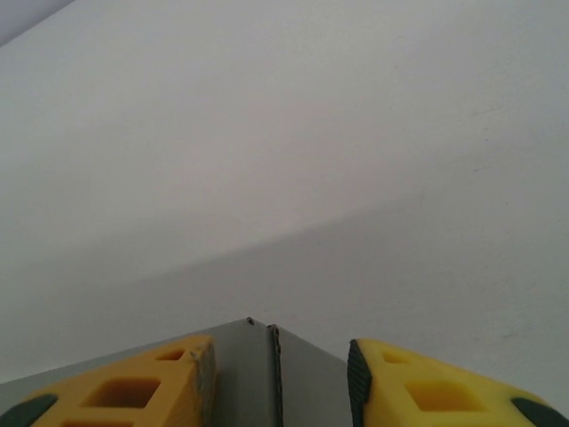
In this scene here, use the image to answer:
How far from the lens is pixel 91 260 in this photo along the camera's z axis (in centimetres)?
28.9

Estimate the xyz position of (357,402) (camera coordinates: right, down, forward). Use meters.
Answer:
(0.017, 0.043, 0.087)

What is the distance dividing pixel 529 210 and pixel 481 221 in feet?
0.067

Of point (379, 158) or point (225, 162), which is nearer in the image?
point (379, 158)

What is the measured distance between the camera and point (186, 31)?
0.349 m

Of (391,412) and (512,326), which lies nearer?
(391,412)

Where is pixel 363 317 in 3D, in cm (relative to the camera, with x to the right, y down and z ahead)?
(3.9, 5.1, 18.8)

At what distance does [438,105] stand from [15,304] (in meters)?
0.349

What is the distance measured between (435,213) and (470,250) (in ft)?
0.081

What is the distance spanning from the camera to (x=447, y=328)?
171 millimetres

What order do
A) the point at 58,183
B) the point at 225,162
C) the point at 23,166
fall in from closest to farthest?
the point at 225,162, the point at 58,183, the point at 23,166

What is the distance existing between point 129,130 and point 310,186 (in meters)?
0.189

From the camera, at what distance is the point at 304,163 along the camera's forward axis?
0.238 metres

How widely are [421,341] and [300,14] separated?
9.68 inches

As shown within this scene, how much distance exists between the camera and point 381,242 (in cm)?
19.8

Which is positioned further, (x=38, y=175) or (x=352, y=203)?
(x=38, y=175)

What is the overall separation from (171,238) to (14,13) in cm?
46.8

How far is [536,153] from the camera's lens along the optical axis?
182mm

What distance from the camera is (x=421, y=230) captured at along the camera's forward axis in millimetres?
192

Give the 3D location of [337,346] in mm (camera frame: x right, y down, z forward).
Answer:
(26, 66, 188)

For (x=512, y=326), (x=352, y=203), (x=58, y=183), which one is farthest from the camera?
(x=58, y=183)

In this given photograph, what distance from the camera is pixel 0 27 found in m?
0.520

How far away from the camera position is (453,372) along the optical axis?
0.073 meters
